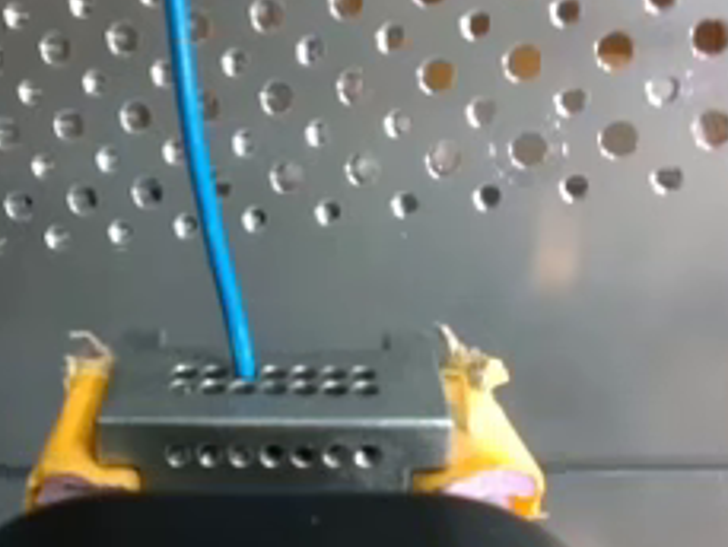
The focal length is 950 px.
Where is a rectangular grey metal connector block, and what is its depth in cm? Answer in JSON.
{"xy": [335, 424], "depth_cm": 11.1}
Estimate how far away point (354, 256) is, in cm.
26.8
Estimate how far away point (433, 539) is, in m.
0.08
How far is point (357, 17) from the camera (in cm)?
25.2
